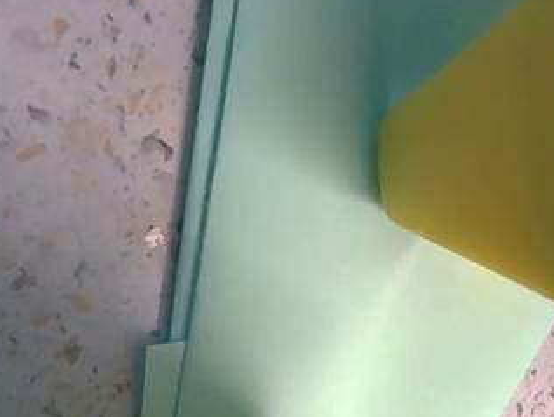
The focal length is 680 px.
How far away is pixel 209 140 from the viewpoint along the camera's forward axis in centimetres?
8.8

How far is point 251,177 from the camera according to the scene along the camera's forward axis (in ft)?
0.30

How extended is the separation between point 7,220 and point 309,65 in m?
0.05

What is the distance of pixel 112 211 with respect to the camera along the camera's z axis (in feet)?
0.26

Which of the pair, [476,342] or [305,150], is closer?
[305,150]

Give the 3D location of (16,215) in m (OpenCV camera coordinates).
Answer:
(-0.028, 0.001, 0.073)

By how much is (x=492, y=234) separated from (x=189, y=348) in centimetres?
4.0

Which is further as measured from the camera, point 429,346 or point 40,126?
point 429,346

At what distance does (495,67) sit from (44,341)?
0.06m

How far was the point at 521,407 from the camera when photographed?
148 mm

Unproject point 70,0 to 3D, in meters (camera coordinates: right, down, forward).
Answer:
(-0.023, -0.023, 0.075)

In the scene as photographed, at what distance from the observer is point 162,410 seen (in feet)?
0.28

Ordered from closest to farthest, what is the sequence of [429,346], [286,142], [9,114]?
[9,114] → [286,142] → [429,346]

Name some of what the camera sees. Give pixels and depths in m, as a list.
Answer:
- paper (319, 163): 0.097 m

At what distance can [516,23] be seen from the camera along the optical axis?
73 millimetres

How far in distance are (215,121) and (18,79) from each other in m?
0.03

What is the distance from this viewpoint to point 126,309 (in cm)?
8.2

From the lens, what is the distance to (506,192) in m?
0.07
